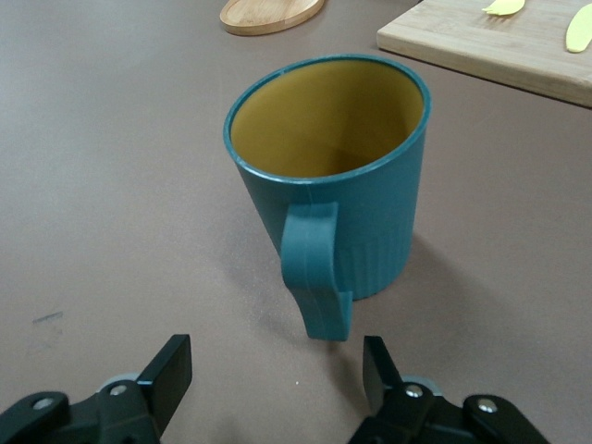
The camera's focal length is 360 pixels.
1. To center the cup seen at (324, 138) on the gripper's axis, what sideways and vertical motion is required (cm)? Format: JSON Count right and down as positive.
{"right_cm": 2.4, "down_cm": -10.6}
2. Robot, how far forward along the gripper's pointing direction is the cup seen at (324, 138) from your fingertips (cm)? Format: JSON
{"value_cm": 3.7}
